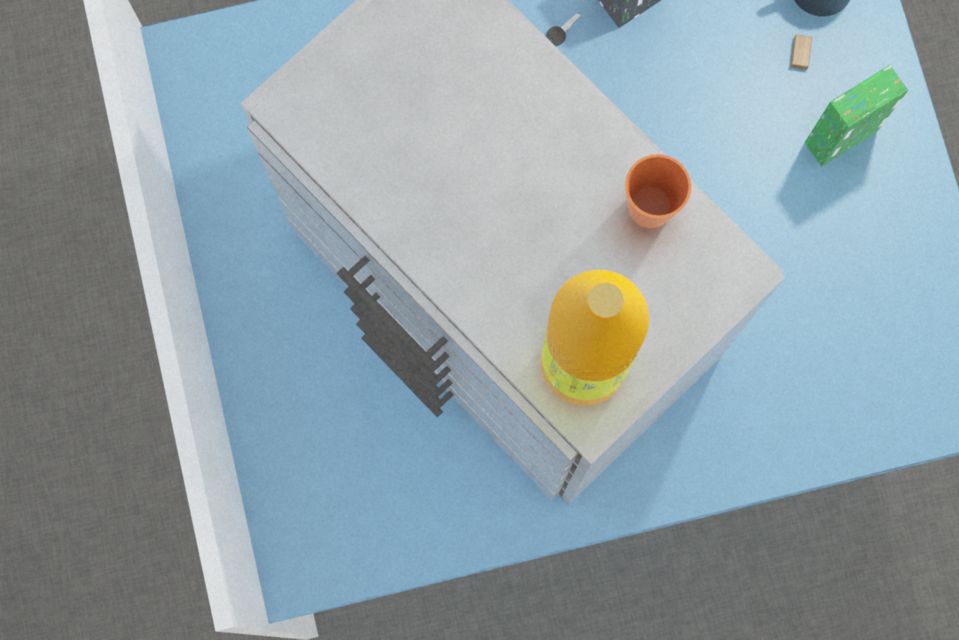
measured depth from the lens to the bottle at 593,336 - 1.45 m
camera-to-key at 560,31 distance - 2.29 m
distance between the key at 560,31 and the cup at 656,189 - 0.60 m
